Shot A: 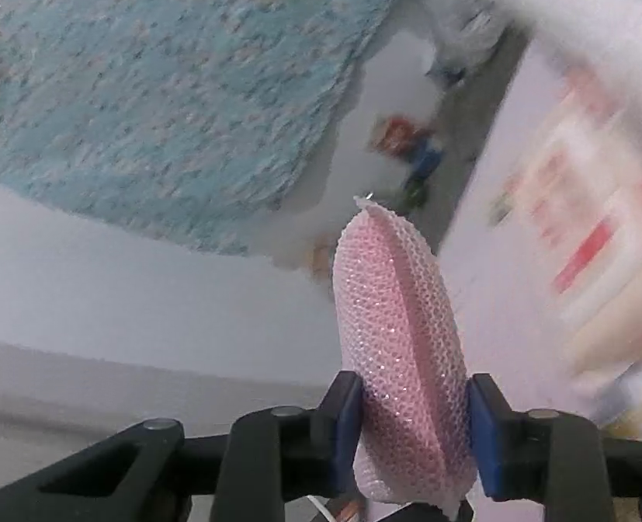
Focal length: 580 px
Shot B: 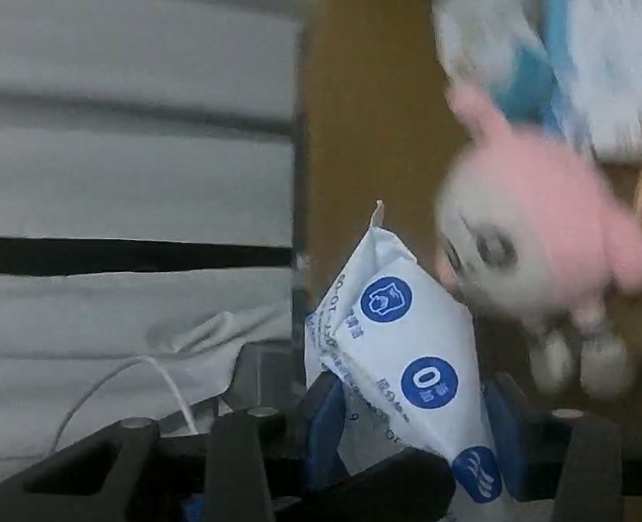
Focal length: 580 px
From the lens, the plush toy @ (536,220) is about 0.21 m away.
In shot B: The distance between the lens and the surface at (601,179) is 0.23 m.
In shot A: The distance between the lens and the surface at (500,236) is 0.39 m.
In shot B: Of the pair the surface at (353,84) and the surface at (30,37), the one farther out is the surface at (30,37).
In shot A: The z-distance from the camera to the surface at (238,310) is 1.97 m.
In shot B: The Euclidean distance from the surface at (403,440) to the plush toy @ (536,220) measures 0.13 m.
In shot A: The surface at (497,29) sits 1.36 m from the camera.
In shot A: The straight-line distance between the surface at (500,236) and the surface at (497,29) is 1.18 m.
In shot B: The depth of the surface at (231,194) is 1.38 m.
